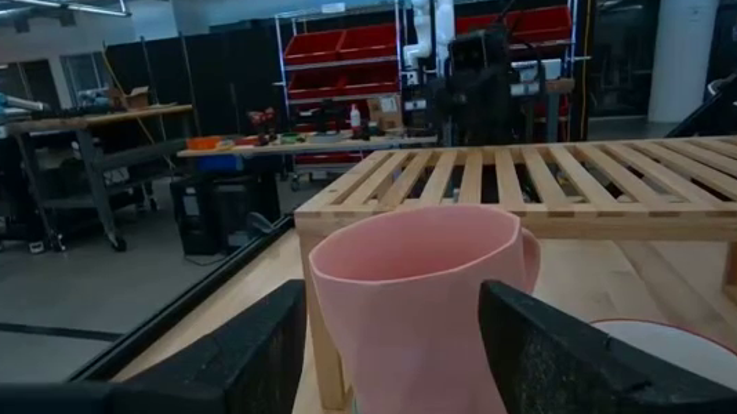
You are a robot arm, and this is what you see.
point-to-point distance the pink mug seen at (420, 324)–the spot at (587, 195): 18 cm
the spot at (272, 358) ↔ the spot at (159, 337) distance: 49 cm
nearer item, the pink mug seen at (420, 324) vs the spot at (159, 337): The pink mug seen at (420, 324)
